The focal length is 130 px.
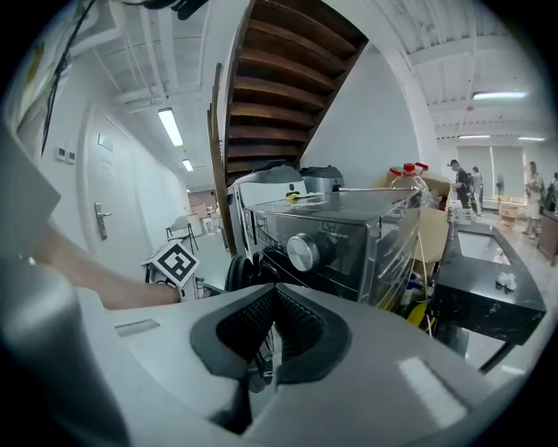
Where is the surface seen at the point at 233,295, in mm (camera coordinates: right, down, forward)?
(-32, 54, 86)

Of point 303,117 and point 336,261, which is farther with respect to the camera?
point 303,117

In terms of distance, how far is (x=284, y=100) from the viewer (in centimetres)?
110.3

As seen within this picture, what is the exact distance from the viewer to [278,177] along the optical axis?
85.8 cm

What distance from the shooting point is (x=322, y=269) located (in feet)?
0.619

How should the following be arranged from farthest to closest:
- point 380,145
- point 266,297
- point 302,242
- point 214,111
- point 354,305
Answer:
1. point 214,111
2. point 380,145
3. point 302,242
4. point 266,297
5. point 354,305

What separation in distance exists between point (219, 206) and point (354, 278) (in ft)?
6.097

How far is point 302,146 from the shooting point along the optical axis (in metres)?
1.817

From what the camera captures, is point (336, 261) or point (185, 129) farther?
point (185, 129)

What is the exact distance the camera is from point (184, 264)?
0.192 m

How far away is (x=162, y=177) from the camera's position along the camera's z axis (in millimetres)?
2305

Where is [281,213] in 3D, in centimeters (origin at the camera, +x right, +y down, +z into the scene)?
(0.7, -1.7, 27.9)

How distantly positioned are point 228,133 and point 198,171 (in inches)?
115.20

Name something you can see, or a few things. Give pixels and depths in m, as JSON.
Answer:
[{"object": "machine", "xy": [341, 237], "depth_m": 0.156}]

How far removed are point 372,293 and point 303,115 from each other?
188.8cm

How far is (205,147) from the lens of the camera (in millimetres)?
2887

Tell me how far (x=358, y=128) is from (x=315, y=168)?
652 millimetres

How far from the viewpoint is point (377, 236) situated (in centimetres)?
13.9
